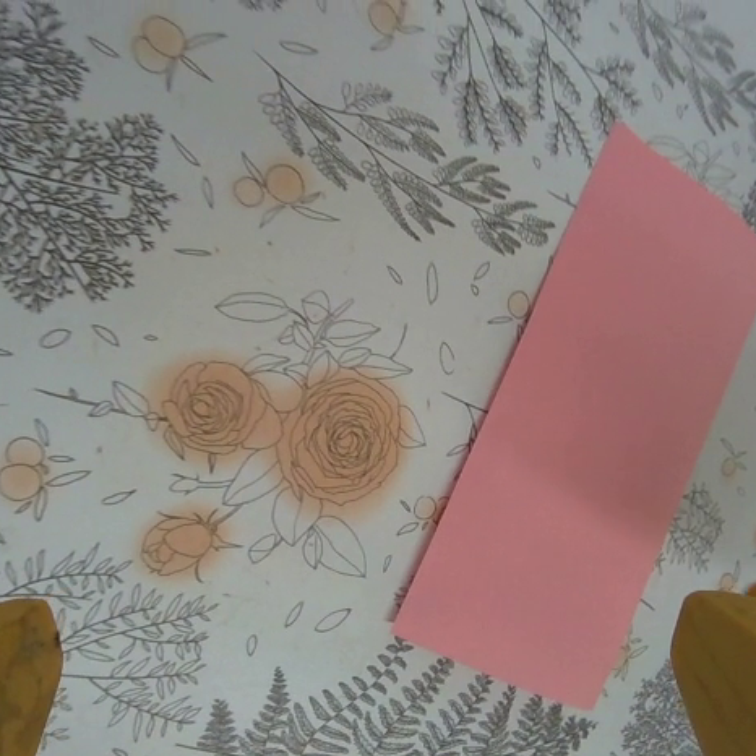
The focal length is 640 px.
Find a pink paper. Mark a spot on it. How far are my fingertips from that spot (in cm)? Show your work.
Where the fingertips would meet: pixel (364, 627), depth ≈ 9.3 cm
Pink paper: pixel (526, 591), depth ≈ 23.3 cm
Forward = object depth - fingertip depth = 23.3 - 9.3 = 14.0 cm
Right of the fingertips ≈ 6.2 cm
Down from the fingertips ≈ 3.9 cm
Straight-line distance = √(forward² + right² + down²) = √(14.0² + 6.2² + 3.9²) = 15.8 cm
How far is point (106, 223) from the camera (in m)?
0.165
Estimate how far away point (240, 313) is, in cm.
18.2
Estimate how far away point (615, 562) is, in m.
0.250
